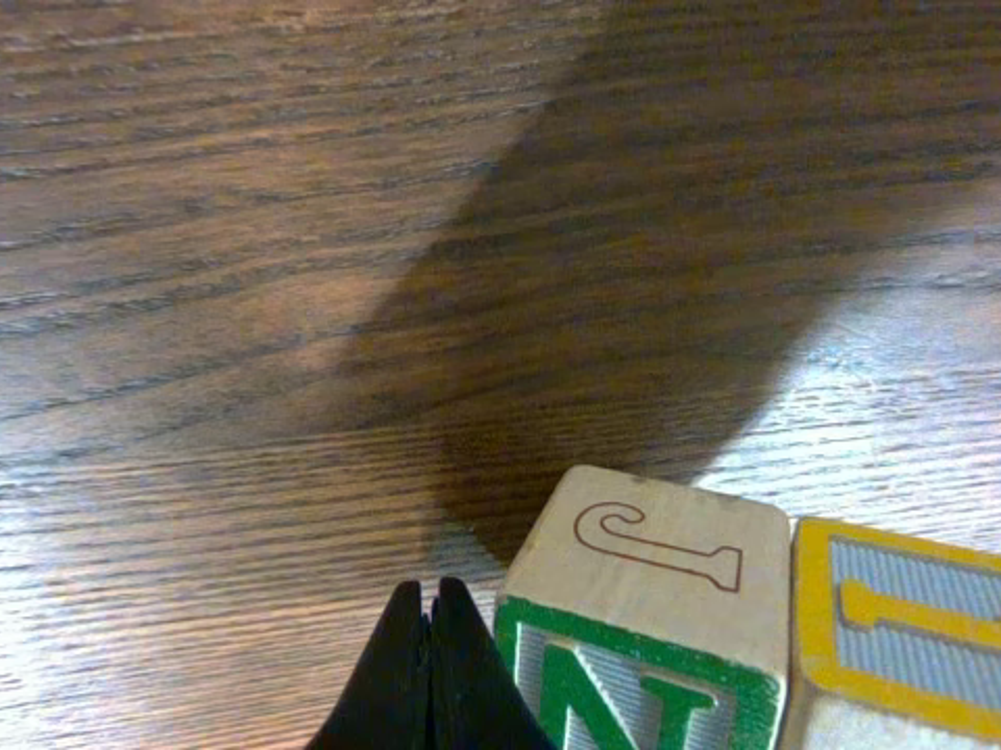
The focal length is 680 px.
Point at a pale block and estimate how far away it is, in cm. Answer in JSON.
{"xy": [641, 605], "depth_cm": 7.6}
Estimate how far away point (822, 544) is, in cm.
8.2
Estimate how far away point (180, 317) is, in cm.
8.1
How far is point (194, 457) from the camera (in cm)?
8.8
